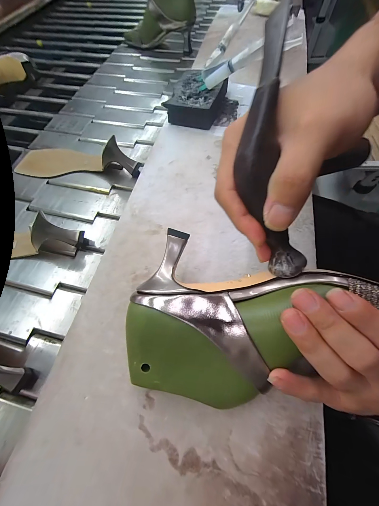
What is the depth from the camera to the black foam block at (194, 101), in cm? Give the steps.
Edge pixels: (201, 69), (182, 126)
Real size across the line of sight: about 10.7 cm
Apparent size = sqrt((201 - 182)^2 + (126 - 69)^2) = 60 px
Focal length: about 210 px
Depth = focal length * real size / apparent size = 210 * 10.7 / 60 = 37.5 cm
